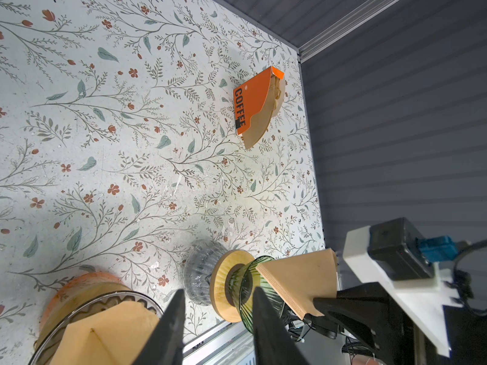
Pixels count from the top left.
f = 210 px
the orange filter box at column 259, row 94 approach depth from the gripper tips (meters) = 0.43
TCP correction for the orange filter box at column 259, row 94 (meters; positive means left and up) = -0.10, +0.05
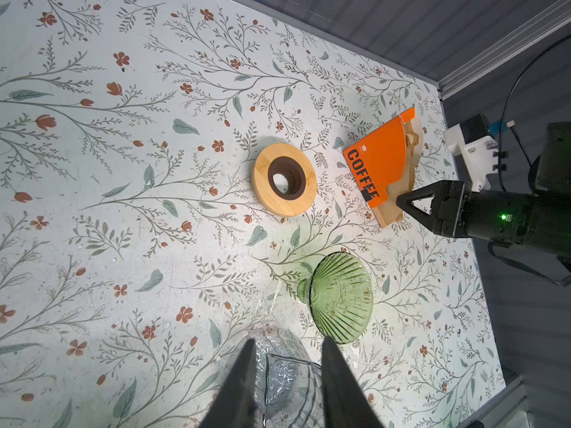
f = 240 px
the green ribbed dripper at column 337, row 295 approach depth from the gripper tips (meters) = 0.18
